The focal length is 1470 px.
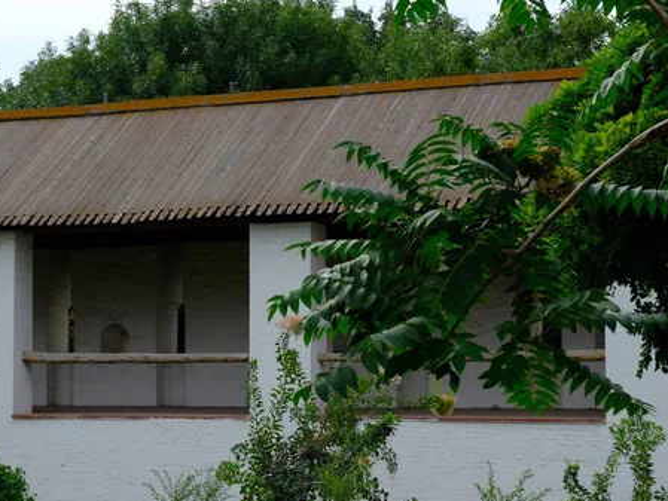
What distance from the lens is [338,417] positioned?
1216 centimetres

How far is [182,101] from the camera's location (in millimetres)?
17269

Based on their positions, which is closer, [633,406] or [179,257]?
[633,406]

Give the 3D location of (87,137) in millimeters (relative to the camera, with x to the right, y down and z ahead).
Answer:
(-2892, -1325, 17129)

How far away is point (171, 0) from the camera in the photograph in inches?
1319

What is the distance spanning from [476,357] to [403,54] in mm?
28402

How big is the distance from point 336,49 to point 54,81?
6599 mm

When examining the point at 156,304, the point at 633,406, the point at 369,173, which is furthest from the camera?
the point at 156,304

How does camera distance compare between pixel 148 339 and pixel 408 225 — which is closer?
pixel 408 225

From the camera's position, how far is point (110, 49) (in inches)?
1289

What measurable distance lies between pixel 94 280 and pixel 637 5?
52.6 ft

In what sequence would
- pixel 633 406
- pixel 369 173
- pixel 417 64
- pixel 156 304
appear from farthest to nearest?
pixel 417 64 → pixel 156 304 → pixel 369 173 → pixel 633 406

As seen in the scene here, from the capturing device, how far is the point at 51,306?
766 inches

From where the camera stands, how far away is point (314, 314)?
4.20m

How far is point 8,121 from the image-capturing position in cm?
1807

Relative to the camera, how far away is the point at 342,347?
18792 mm

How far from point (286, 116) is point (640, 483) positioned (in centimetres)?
740

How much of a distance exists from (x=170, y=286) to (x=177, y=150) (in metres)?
3.59

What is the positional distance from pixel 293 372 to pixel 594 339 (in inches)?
253

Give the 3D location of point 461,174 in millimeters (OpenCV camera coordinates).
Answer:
(375, -222, 4317)

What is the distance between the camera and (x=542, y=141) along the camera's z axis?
15.8 ft

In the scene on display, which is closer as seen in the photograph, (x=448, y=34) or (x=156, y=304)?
(x=156, y=304)

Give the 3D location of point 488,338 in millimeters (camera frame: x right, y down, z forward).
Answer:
(1914, 1086, 18232)
